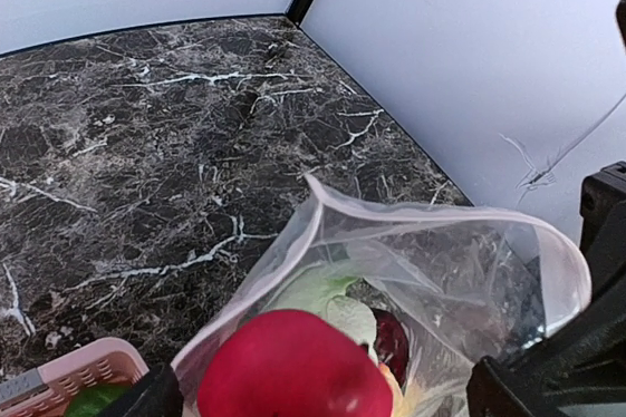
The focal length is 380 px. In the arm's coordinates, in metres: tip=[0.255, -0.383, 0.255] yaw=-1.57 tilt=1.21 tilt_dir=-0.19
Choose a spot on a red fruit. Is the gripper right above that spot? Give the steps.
Red fruit: at (278, 398)
Spot straight below the gripper: (289, 399)
Error right in the picture ≈ -0.003 m
Error up in the picture ≈ 0.000 m
Picture right, in the arm's axes = (cos(yaw), sin(yaw)) = (cos(-1.57), sin(-1.57)) = (0.001, -1.000)
Picture up, in the arm's axes = (-sin(yaw), cos(yaw)) = (1.000, 0.001)
Move = error right * picture right + error up * picture up = -0.003 * (0.001, -1.000) + 0.000 * (1.000, 0.001) = (0.000, 0.003) m
Goal = tip + move = (0.255, -0.383) + (0.000, 0.003) = (0.255, -0.380) m
Distance to move = sqrt(0.000^2 + 0.003^2) = 0.003 m
Lined up (within 0.02 m)? 0.003 < 0.02, so yes
